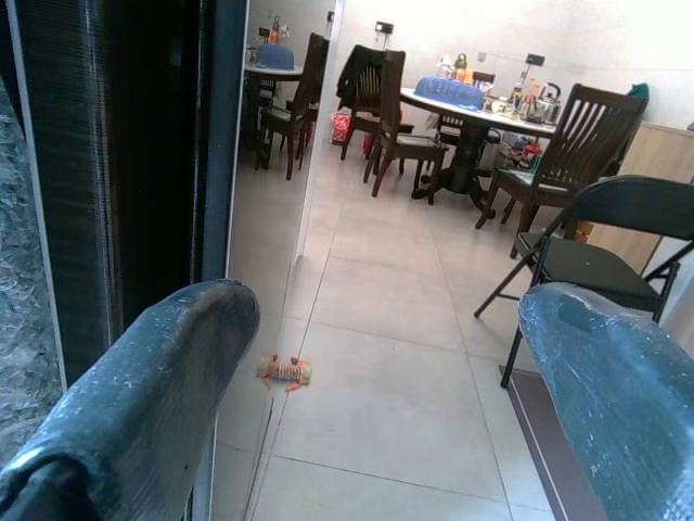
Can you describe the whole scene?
Two dark gripper fingers reach in from the bottom corners over a pale tiled floor, where a small orange striped object lies beside a reflective panel on the left. Further back, dark wooden chairs surround a round table holding a blue cover, bottles and other items. A black folding chair stands on the right, near a light wooden cabinet.
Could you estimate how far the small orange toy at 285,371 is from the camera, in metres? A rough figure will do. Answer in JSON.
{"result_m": 1.17}
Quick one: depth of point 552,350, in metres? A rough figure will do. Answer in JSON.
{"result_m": 0.09}
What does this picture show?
It shows a tiled room seen between two gripper fingers, with a small orange striped object on the floor and a cluttered round table with wooden chairs in the background.
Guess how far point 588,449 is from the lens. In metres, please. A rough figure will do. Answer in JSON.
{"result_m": 0.07}
